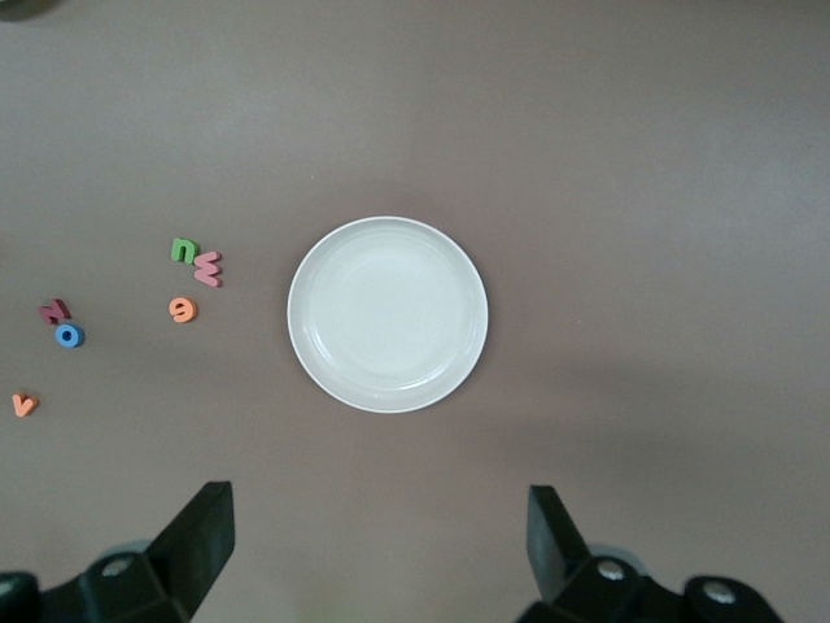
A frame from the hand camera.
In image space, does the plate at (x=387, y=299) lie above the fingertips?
Yes.

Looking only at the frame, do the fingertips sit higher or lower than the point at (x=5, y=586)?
Higher.

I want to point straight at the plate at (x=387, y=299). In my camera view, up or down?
Up.

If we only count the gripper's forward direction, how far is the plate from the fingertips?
Approx. 35.7 cm.

